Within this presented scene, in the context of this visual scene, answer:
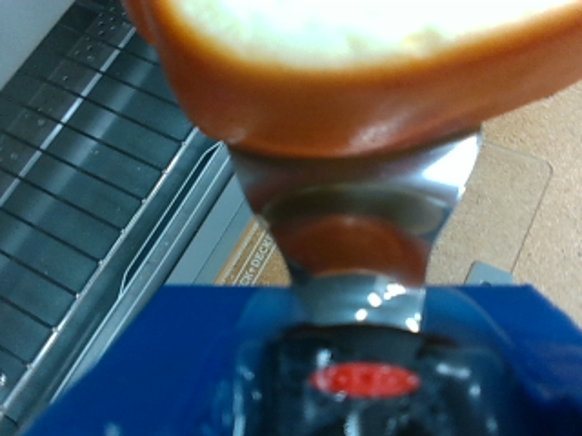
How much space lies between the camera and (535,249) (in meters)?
0.382

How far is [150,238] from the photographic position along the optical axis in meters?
0.298

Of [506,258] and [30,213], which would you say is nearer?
[30,213]

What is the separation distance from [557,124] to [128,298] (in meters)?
0.338

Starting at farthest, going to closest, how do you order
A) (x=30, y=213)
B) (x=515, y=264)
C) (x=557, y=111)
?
1. (x=557, y=111)
2. (x=515, y=264)
3. (x=30, y=213)

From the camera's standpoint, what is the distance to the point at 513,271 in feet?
1.236

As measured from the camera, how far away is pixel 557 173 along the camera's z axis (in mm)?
408

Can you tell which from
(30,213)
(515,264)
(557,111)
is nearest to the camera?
(30,213)

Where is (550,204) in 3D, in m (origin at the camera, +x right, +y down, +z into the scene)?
(0.185, 0.017, 0.397)

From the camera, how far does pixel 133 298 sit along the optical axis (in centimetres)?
30.0

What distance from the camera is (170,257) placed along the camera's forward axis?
0.310m

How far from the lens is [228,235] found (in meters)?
0.343

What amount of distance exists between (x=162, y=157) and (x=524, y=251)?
254 millimetres

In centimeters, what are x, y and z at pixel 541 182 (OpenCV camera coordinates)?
(18.3, 0.1, 40.6)

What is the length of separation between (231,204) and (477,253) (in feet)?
0.581

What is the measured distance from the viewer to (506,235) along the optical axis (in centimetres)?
38.9

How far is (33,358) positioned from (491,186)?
31.9 centimetres

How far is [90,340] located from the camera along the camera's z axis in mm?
289

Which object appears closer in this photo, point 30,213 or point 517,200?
point 30,213

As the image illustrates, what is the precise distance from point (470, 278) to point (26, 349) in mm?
273

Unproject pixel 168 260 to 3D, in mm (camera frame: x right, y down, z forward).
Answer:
(-70, 44, 310)

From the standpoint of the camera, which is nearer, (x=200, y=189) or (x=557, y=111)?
(x=200, y=189)
